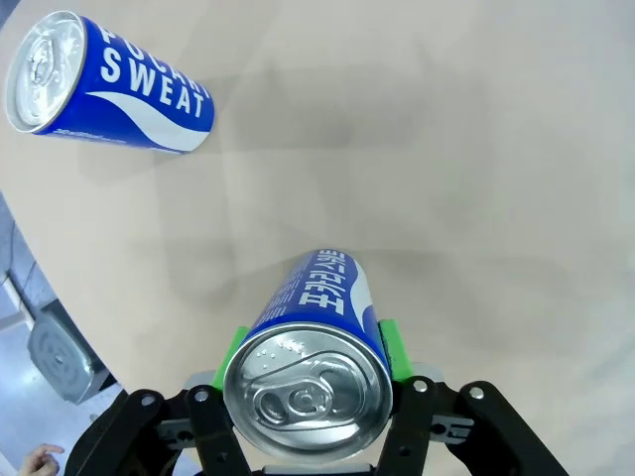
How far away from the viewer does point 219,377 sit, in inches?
4.3

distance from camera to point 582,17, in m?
0.178

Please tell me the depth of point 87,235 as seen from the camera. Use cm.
24.9

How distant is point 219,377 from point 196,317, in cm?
14.5

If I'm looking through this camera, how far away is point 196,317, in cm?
24.5

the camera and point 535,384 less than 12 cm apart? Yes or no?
no

